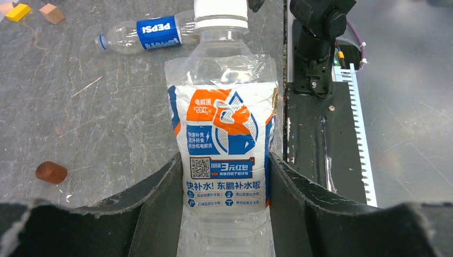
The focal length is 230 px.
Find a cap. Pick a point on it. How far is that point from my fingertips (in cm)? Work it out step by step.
Where the fingertips would meet: pixel (227, 158), depth ≈ 14.9 cm
Cap: pixel (238, 12), depth ≈ 11.8 cm
Ahead = object depth - fingertip depth = 11.8 - 14.9 = -3.1 cm
Right of the fingertips ≈ 0.6 cm
Down from the fingertips ≈ -7.9 cm
Straight-line distance = sqrt(ahead^2 + right^2 + down^2) = sqrt((-3.1)^2 + 0.6^2 + (-7.9)^2) = 8.5 cm
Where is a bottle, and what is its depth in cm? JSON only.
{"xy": [134, 37], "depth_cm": 46.0}
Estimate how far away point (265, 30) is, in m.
0.51
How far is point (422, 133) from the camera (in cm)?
37.2
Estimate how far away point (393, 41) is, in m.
0.47
